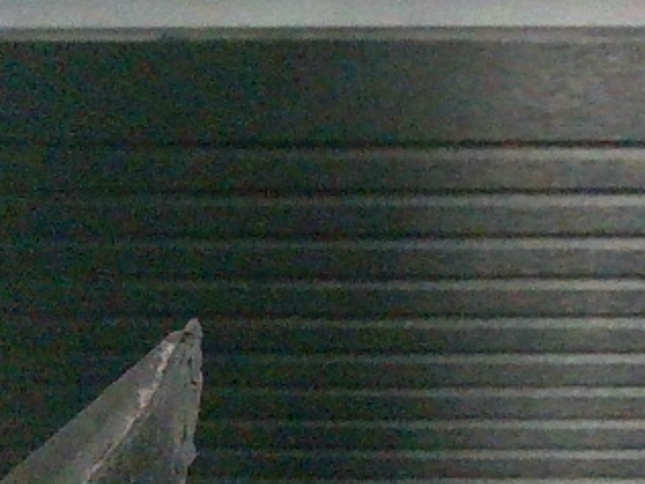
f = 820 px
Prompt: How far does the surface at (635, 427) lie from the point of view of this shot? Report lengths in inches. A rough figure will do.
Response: approx. 15in

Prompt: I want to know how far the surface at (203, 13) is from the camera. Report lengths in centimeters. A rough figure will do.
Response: approx. 31cm

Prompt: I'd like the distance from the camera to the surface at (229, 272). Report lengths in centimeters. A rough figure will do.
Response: approx. 37cm

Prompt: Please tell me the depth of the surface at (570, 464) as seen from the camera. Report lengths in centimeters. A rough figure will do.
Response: approx. 40cm

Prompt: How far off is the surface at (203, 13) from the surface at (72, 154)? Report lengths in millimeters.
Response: approx. 84mm

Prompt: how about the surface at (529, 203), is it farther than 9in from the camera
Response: yes

